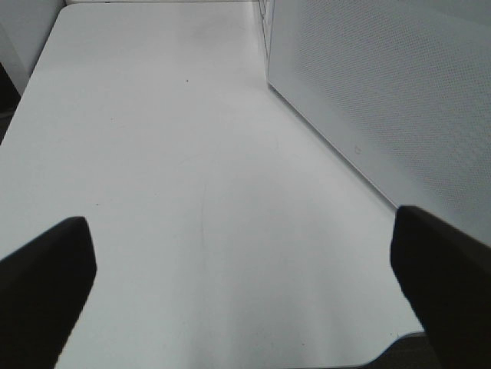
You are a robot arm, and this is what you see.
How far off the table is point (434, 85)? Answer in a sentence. It's 15.9 cm up.
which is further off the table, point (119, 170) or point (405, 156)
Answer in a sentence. It's point (405, 156).
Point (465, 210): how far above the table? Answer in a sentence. Its height is 8.3 cm.
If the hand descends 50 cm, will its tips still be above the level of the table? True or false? False
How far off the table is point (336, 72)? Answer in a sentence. Its height is 10.3 cm.
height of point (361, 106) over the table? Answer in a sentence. It's 9.1 cm up.
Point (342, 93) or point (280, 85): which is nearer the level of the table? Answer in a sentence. It's point (280, 85).
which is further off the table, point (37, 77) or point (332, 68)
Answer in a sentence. It's point (332, 68).
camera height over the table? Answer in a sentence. It's 35.2 cm up.
